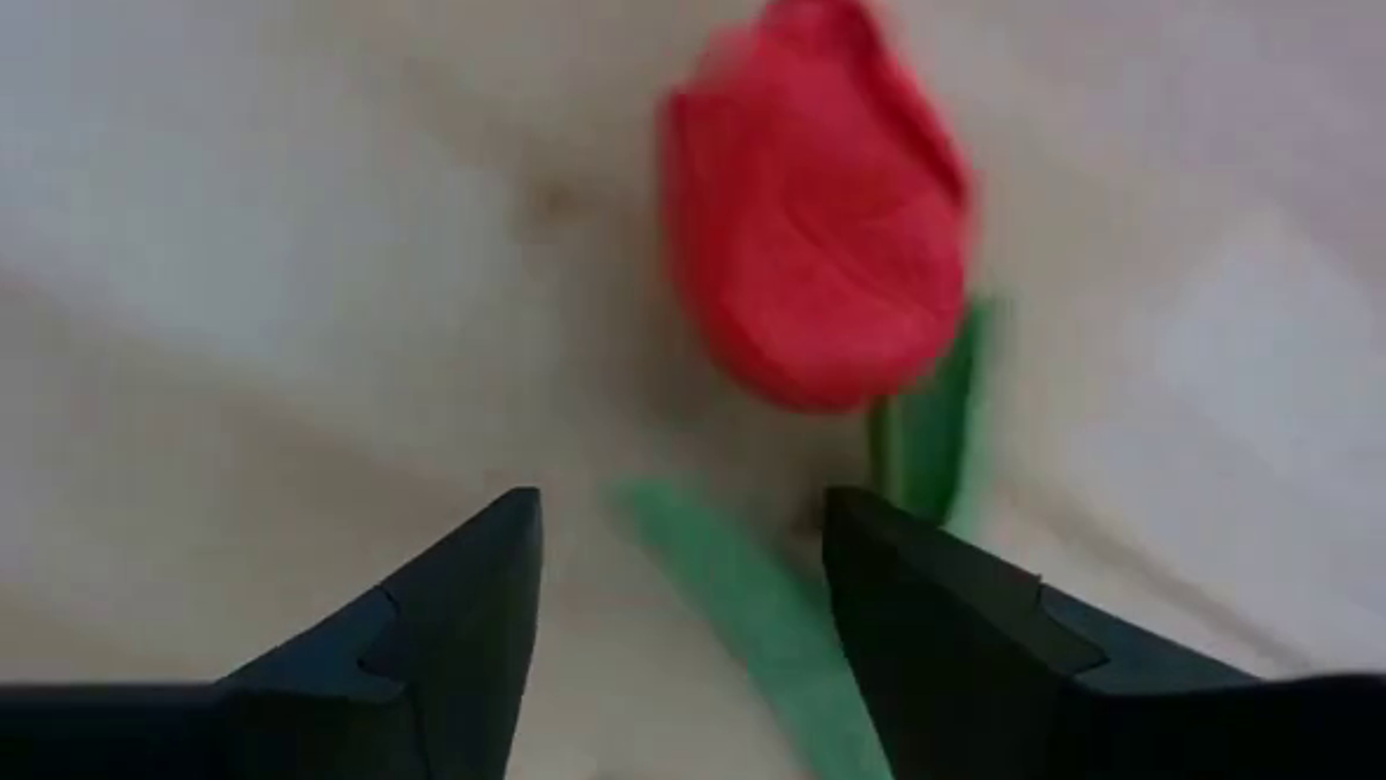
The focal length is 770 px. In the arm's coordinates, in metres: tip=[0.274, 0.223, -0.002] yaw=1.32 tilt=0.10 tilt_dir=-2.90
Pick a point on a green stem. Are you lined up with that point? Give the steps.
Green stem: at (776, 640)
Where the gripper would land: (702, 499)
Gap right in the image: about 0.012 m
Gap up in the image: about -0.024 m
Image right, in the arm's axes = (cos(yaw), sin(yaw)) = (cos(1.32), sin(1.32)) = (0.248, 0.969)
Image up, in the arm's axes = (-sin(yaw), cos(yaw)) = (-0.969, 0.248)
Move = gap right * image right + gap up * image up = 0.012 * (0.248, 0.969) + (-0.024) * (-0.969, 0.248) = (0.026, 0.006) m
New position = tip + move = (0.274, 0.223) + (0.026, 0.006) = (0.300, 0.229) m
Distance to move = sqrt(0.026^2 + 0.006^2) = 0.027 m
Lined up (within 0.02 m)? 0.027 >= 0.02, so no
